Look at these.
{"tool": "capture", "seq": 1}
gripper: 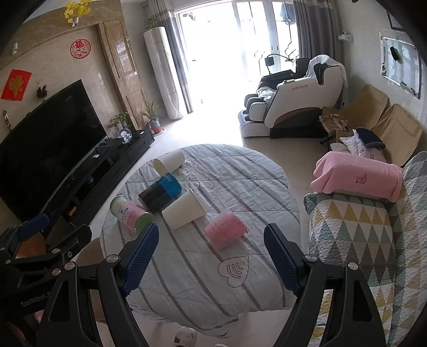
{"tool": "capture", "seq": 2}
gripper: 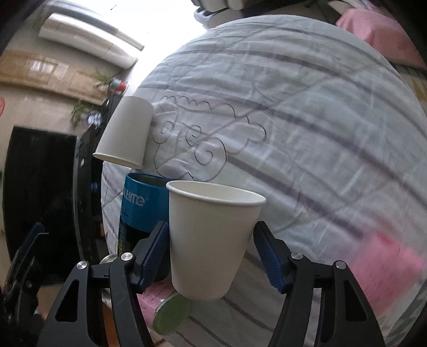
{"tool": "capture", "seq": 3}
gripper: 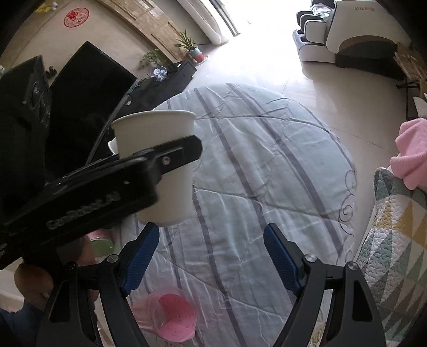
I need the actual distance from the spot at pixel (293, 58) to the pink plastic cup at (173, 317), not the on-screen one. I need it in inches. That's roughly 72.2 in.
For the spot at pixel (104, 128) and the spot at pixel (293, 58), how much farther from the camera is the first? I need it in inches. Around 13.6 in, I think.
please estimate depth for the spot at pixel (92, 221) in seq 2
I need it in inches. Maybe 44.8 in.
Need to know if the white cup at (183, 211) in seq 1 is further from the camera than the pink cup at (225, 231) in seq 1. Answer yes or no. yes
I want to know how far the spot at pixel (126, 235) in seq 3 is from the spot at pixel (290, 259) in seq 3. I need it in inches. Just about 11.1 in.
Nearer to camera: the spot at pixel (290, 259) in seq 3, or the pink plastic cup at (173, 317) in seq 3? The spot at pixel (290, 259) in seq 3, it seems.
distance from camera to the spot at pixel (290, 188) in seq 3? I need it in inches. It's 6.0 in away.
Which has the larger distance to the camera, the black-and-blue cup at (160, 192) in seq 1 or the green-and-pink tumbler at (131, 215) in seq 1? The black-and-blue cup is further.
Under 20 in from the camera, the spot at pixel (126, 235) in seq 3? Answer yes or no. yes
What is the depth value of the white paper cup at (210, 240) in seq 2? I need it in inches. About 3.6 in.
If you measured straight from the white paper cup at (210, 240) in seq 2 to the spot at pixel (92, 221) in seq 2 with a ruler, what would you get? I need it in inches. About 59.0 in apart.
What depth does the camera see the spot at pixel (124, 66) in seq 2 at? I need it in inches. Looks like 67.8 in.
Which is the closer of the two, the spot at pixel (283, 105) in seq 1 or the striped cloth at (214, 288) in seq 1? It looks like the striped cloth at (214, 288) in seq 1 is nearer.
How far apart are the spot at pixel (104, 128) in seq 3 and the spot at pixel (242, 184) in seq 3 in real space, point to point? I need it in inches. It comes to 70.8 in.
